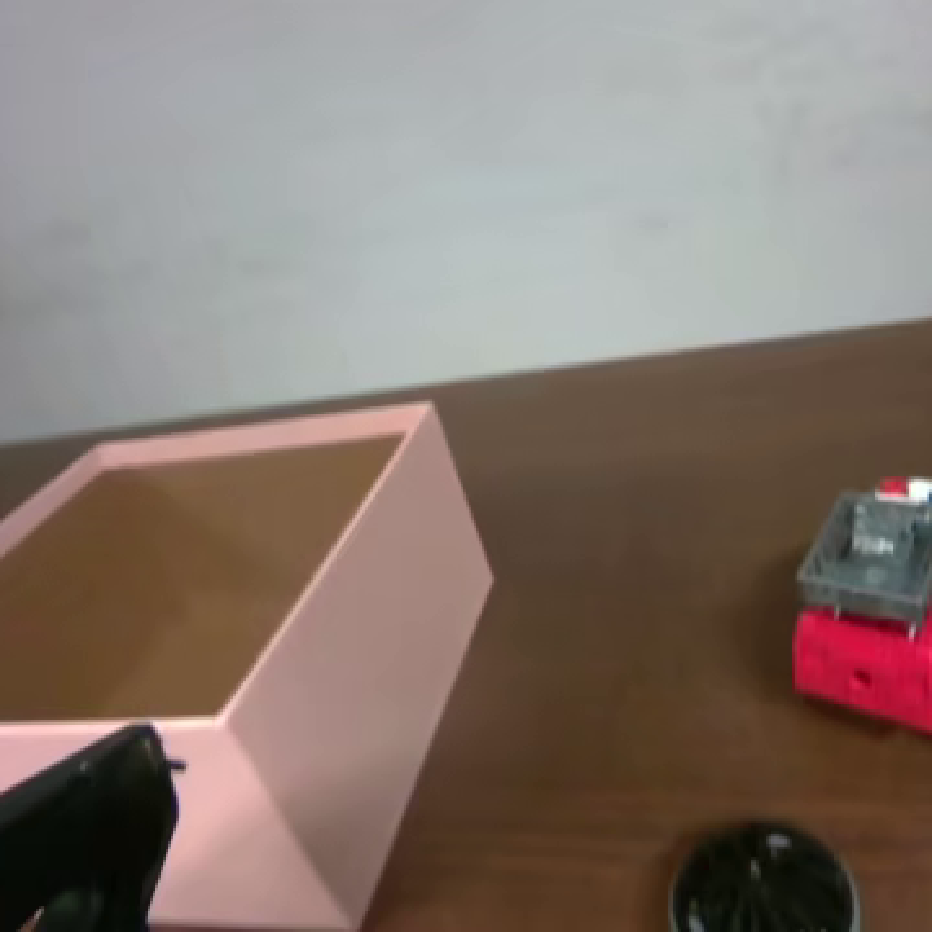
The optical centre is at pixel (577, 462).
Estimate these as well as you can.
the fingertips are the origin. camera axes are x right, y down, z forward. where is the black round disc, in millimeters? (51, 83, 140)
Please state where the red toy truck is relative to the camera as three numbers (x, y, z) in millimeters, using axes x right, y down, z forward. (98, 46, 248)
